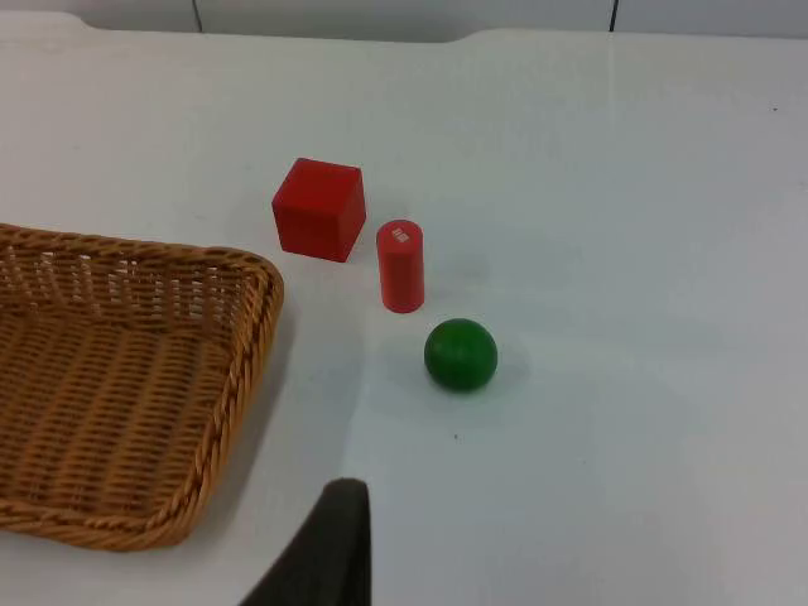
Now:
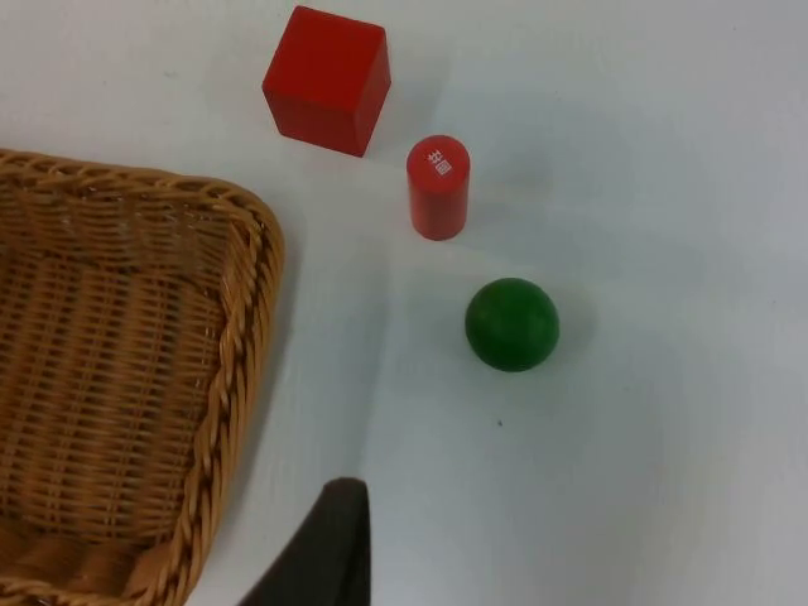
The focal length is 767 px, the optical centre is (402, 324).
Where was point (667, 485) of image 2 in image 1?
[591, 475]
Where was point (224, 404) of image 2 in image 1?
[233, 385]
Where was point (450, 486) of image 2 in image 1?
[413, 481]
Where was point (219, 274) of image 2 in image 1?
[230, 329]
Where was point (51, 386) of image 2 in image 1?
[87, 409]
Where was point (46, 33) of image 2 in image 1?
[110, 192]
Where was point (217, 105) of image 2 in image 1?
[236, 233]
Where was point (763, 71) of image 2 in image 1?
[638, 207]
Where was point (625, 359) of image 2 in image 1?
[551, 388]
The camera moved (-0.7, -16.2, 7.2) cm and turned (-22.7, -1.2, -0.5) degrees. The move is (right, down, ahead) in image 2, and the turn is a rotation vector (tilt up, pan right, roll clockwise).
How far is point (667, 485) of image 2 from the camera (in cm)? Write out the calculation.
In image 1: (591, 475)
Lens distortion: small
Without the rotation = (591, 475) rotated by (22.7, 1.2, 0.5) degrees = (609, 169)
Shift in y = 169 - 485 = -316 px
Pixels from centre = 169 - 324 = -155 px
Depth = (focal length · move down - pixels from centre · move ahead) / shift = (767 · (-16.2) - (-155) · 7.2) / (-316) = (-12425.4 - (-1116)) / (-316) = -11309.4 / (-316) = 35.8 cm
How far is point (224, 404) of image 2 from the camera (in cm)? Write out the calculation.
In image 1: (233, 385)
Lens distortion: small
Without the rotation = (233, 385) rotated by (22.7, 1.2, 0.5) degrees = (243, 71)
Shift in y = 71 - 404 = -333 px
Pixels from centre = 71 - 324 = -253 px
Depth = (focal length · move down - pixels from centre · move ahead) / shift = (767 · (-16.2) - (-253) · 7.2) / (-333) = (-12425.4 - (-1821.6)) / (-333) = -10603.8 / (-333) = 31.8 cm
